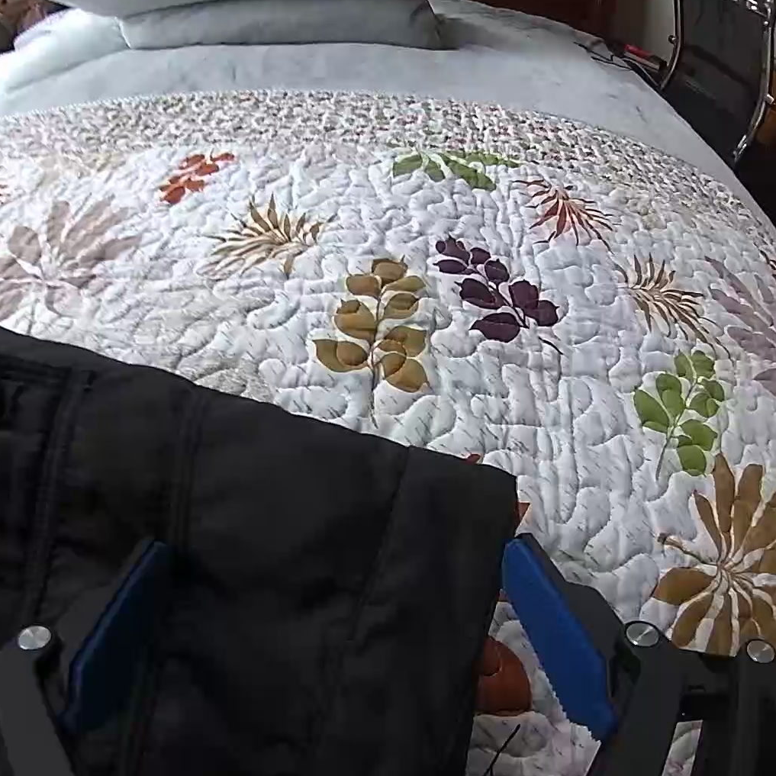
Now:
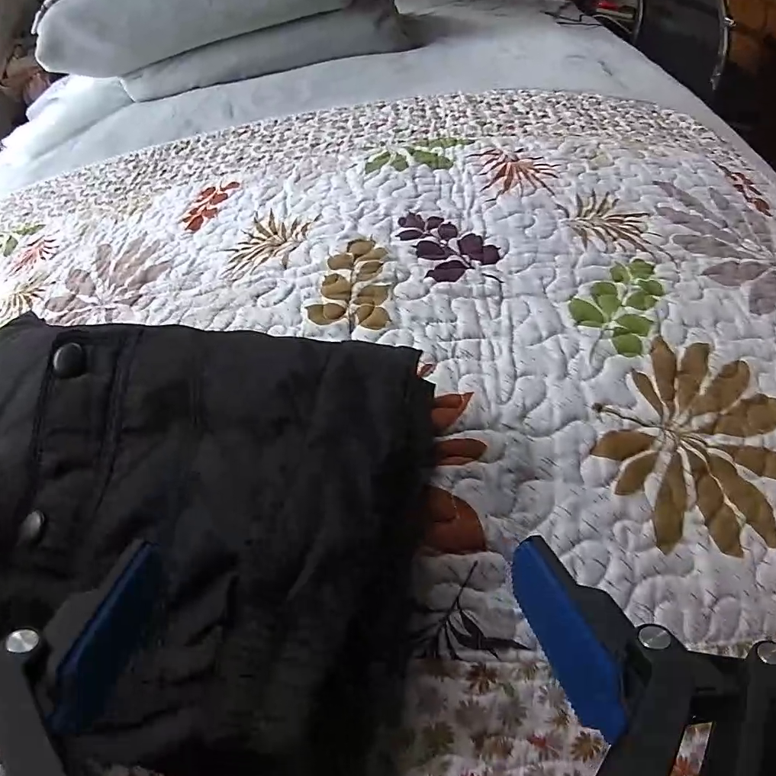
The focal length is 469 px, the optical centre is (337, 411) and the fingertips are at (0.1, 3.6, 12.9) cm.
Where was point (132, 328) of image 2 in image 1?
[79, 364]
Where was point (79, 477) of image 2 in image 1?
out of view
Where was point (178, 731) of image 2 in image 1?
out of view
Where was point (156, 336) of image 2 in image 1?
[117, 387]
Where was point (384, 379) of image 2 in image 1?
[475, 531]
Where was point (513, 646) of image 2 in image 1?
out of view
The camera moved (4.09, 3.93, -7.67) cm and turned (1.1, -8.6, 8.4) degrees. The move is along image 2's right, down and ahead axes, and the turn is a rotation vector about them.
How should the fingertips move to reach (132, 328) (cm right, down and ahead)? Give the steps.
Same point in image 1: (79, 364)
Lens distortion: too large to triangulate
Depth ≈ 21.9 cm
Right of the camera ≈ -10.4 cm
Down from the camera ≈ -4.2 cm
Offset = (right, down, depth) - fingertips = (-10.4, -4.2, 21.9) - (0.1, 3.6, 12.9) = (-10.5, -7.8, 9.0) cm
Would the fingertips close on that exact spot? no
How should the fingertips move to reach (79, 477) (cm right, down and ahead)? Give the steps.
Same point in image 1: out of view, so can't triangulate
Depth ≈ 18.8 cm
Right of the camera ≈ -11.7 cm
Down from the camera ≈ 3.0 cm
Offset = (right, down, depth) - fingertips = (-11.7, 3.0, 18.8) - (0.1, 3.6, 12.9) = (-11.8, -0.6, 5.9) cm
Would the fingertips close on that exact spot? no
